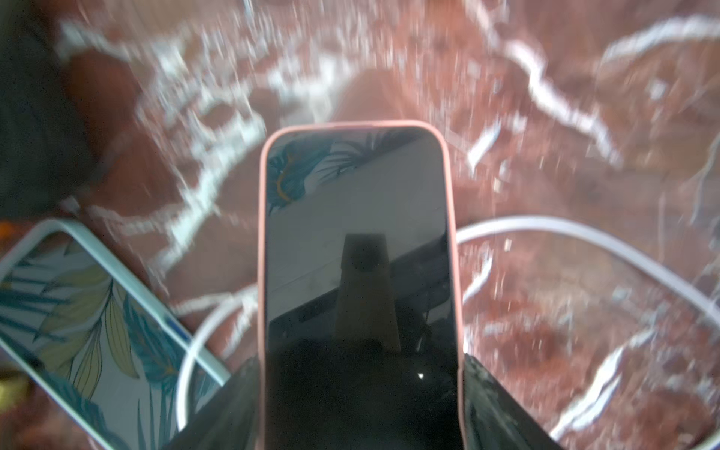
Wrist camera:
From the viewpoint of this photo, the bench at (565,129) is 7.0 inches away.
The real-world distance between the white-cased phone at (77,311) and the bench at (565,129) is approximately 13.3 inches.
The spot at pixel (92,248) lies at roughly 6.0 inches from the camera.
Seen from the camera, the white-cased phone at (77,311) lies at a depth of 6.0 inches.
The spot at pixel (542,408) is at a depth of 6.8 inches.
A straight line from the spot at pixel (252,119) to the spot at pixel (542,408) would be 10.7 inches long.
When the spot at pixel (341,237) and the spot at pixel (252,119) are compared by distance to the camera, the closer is the spot at pixel (341,237).
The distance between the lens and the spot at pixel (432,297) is 3.5 inches.
